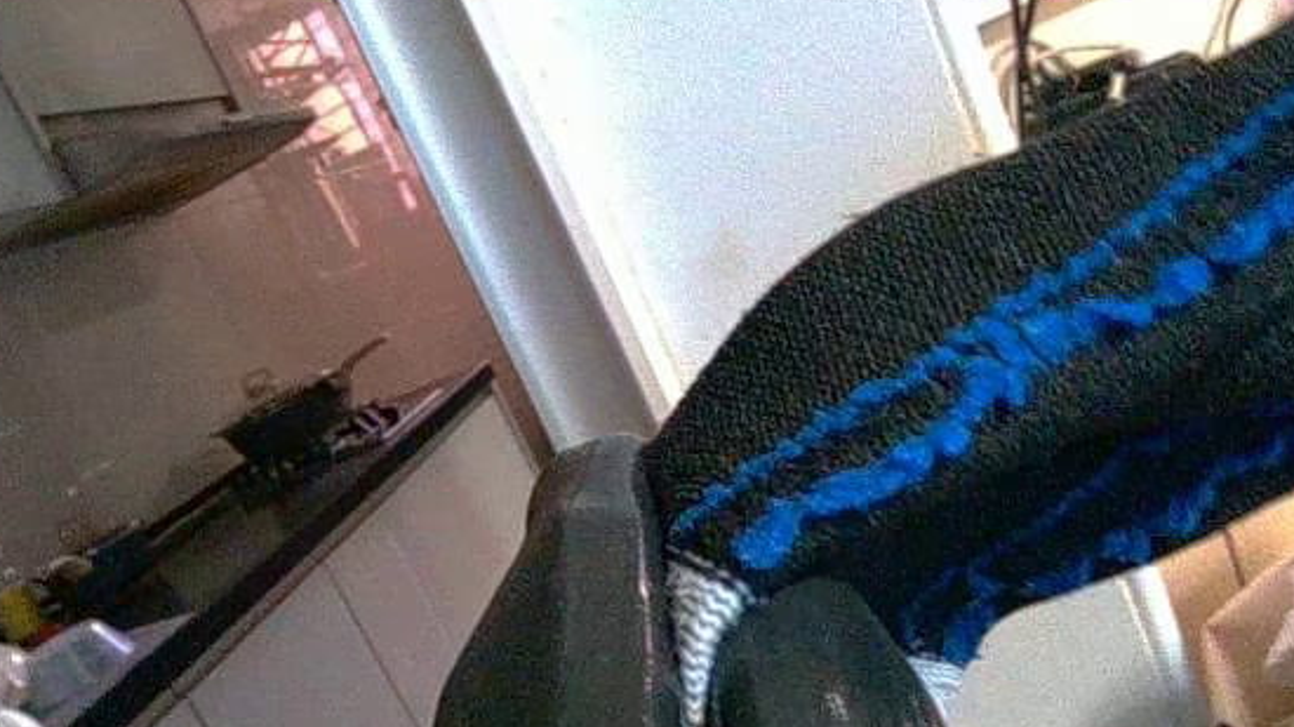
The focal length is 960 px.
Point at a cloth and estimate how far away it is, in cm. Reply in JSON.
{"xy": [1034, 377], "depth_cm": 6.9}
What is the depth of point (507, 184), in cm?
35.7
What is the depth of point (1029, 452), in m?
0.070
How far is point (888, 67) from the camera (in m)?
0.325
